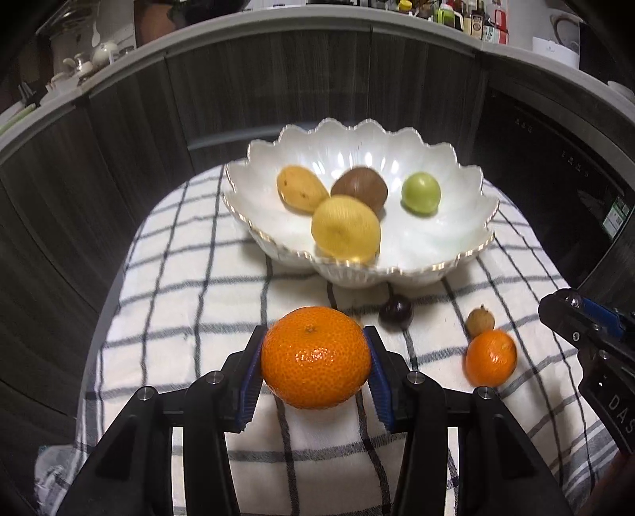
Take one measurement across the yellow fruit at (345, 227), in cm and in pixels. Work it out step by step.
True size ≈ 5.8 cm
Edge pixels: (311, 224), (380, 232)
Size in pixels = √((380 - 311)² + (232 - 224)²) = 69 px
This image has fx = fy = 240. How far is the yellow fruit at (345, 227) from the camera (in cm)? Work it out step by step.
Depth = focal length × true size / size in pixels = 240 × 5.8 / 69 = 20.2 cm
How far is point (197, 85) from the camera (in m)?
0.504
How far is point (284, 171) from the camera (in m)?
0.270
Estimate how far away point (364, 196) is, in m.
0.227
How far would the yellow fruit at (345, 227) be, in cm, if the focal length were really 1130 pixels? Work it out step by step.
Depth = focal length × true size / size in pixels = 1130 × 5.8 / 69 = 95.0 cm
